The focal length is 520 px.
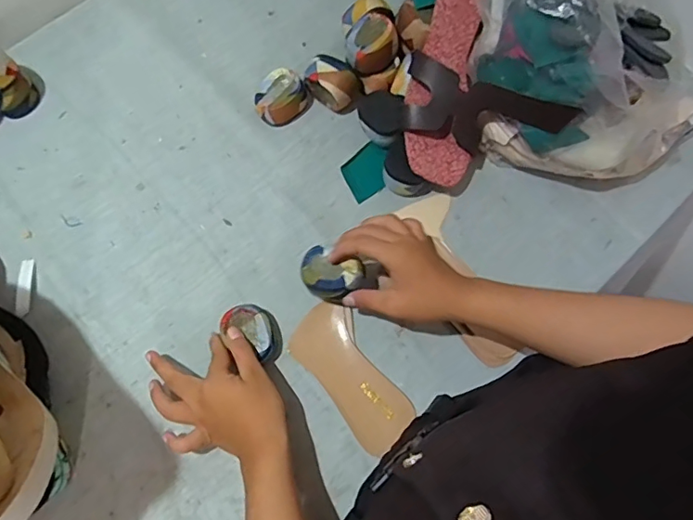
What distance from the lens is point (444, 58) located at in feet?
1.87

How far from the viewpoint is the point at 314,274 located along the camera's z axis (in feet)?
1.64

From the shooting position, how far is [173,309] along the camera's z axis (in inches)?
21.56

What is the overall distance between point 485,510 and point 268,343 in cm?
31.9

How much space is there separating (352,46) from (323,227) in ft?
0.67

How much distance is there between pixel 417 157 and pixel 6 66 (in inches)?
17.76

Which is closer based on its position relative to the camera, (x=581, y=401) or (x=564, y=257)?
(x=581, y=401)

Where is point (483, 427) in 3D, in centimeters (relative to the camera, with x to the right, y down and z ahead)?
(8.0, 9.8, 30.6)

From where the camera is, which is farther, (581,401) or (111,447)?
(111,447)

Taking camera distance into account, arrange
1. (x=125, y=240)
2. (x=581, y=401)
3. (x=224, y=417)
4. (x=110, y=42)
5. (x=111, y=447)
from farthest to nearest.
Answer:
(x=110, y=42) > (x=125, y=240) > (x=111, y=447) > (x=224, y=417) > (x=581, y=401)

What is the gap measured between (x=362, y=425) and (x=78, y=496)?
27.8 centimetres

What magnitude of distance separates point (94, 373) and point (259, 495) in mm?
230

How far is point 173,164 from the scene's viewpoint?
23.33 inches

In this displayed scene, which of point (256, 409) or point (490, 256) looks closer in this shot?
point (256, 409)

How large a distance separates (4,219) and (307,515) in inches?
17.72

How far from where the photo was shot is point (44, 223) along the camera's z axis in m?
0.56

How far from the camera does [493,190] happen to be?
605mm

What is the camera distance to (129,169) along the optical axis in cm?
58.9

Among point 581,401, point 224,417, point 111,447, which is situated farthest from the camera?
point 111,447

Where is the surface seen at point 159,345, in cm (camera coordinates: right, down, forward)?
(-19.5, 8.9, 53.6)

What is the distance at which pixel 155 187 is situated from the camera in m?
0.58

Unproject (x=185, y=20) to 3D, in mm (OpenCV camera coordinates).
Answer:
(-199, -295, 637)

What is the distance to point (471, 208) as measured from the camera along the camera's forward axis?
0.60 m
